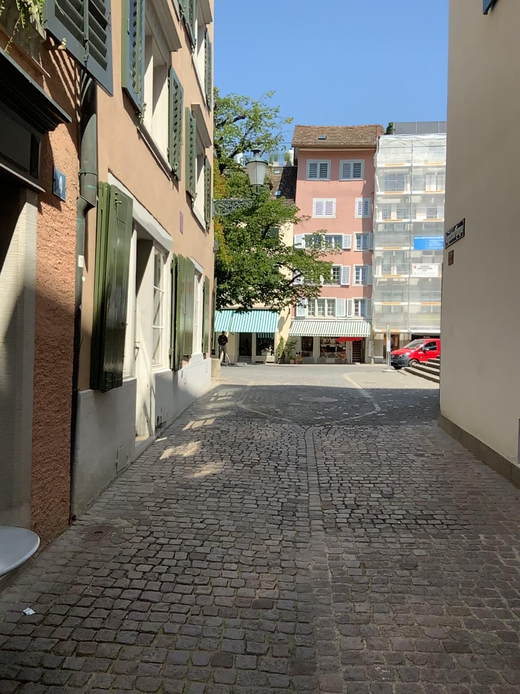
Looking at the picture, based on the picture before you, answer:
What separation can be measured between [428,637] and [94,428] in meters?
2.87

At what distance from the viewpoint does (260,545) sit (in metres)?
3.60

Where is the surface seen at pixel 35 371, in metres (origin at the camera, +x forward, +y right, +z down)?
(3.26, -1.27, 0.15)

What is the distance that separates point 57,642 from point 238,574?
1030 mm

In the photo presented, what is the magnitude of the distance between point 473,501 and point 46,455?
10.3ft

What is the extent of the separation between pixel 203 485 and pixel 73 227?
7.59ft

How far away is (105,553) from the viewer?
11.1 ft

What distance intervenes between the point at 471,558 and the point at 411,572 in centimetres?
44

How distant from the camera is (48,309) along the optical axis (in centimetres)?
343

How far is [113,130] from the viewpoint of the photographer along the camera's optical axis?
4.97 meters

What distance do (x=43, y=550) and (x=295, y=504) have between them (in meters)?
1.82

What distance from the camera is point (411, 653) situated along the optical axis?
8.06 feet

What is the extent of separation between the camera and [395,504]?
438cm

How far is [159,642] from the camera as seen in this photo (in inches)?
98.7

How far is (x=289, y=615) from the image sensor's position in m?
2.77

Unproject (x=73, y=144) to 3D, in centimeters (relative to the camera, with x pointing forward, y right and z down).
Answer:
(367, -119, -127)

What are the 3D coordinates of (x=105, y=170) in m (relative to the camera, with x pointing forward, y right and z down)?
(4.62, -1.24, -1.39)

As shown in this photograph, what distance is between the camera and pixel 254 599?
9.57 ft
